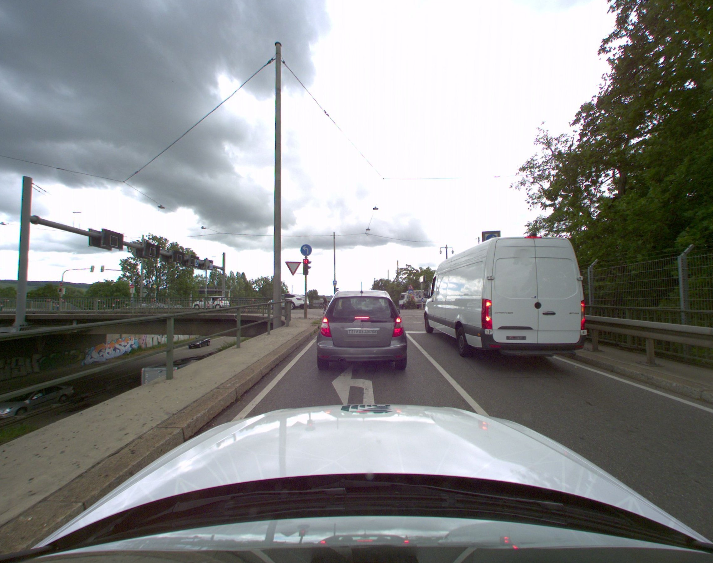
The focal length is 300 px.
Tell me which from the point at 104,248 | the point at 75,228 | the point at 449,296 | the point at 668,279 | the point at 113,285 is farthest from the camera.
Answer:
the point at 113,285

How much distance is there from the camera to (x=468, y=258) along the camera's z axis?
279 inches

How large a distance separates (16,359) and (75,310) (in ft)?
70.5

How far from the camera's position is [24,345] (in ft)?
101

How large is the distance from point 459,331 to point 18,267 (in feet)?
77.8

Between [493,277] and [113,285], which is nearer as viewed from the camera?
[493,277]

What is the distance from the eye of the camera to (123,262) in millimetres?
73121

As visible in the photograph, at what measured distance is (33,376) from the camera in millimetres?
31391

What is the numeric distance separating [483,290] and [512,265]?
0.71 meters

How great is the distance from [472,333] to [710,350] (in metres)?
3.93

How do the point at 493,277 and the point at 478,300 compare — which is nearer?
the point at 493,277

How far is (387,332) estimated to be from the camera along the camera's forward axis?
18.4ft

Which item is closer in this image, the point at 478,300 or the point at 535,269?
the point at 535,269

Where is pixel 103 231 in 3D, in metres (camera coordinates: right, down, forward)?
(-18.34, -3.55, 22.44)

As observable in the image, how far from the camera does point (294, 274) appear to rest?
1579 cm

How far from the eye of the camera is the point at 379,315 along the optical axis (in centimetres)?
607

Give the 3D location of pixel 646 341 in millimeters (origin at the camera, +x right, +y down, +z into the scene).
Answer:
(5475, 1118, 5551)

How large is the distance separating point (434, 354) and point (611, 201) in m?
9.31

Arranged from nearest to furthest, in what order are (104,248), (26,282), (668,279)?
(668,279)
(26,282)
(104,248)

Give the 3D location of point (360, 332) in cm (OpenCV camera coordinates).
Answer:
(8, 96, 567)

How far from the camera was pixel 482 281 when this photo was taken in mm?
5892

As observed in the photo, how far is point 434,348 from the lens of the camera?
8.02 meters

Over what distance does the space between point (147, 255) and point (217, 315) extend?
48.4ft
